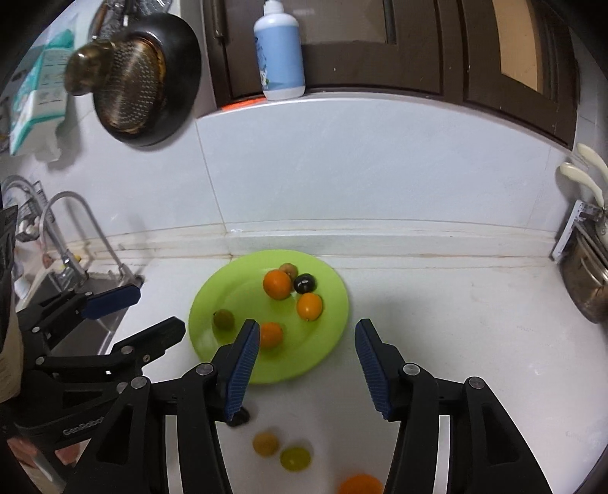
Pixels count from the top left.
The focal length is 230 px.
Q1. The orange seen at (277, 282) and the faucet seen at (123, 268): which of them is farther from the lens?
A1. The faucet.

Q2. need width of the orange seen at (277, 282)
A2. 3.9 centimeters.

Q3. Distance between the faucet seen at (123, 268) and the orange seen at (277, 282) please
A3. 32.7 centimeters.

